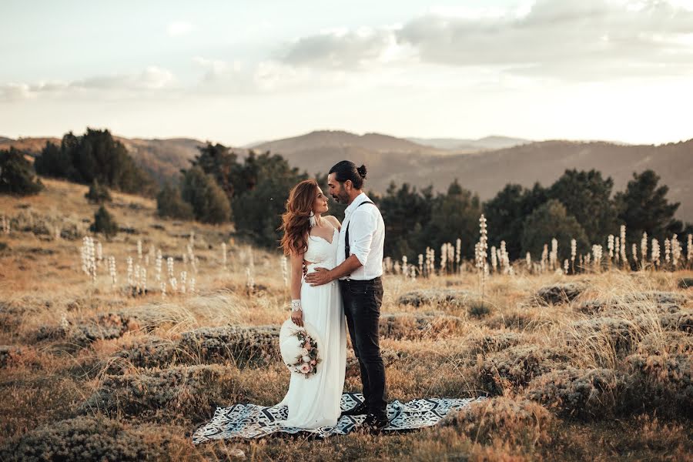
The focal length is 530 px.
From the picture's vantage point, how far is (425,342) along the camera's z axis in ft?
24.8

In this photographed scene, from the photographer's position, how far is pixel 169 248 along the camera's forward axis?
29.9 metres

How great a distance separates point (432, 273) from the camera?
559 inches

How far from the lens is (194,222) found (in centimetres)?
4053

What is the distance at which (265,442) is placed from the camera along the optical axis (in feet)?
15.9

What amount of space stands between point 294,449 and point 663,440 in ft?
10.0

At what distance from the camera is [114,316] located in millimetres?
9352

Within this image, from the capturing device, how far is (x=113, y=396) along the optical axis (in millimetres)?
5945

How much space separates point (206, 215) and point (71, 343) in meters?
34.0

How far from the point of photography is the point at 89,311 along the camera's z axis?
34.2 ft

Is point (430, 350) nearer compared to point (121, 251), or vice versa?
point (430, 350)

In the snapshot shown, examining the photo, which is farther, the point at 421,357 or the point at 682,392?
the point at 421,357

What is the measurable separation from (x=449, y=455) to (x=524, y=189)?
33998 millimetres

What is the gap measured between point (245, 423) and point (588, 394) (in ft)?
11.1

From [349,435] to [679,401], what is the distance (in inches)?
121

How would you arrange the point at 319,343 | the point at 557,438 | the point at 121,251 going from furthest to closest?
the point at 121,251
the point at 319,343
the point at 557,438

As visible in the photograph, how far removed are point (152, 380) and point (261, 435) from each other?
1.92 m

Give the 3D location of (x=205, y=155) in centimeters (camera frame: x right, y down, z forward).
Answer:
(-1385, -743, 5228)

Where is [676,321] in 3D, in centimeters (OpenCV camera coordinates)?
(419, 115, 677)

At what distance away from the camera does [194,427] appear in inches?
213

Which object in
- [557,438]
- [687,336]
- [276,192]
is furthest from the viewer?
[276,192]

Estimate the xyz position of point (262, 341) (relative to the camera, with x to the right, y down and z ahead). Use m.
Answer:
(-1.20, 1.59, 7.66)
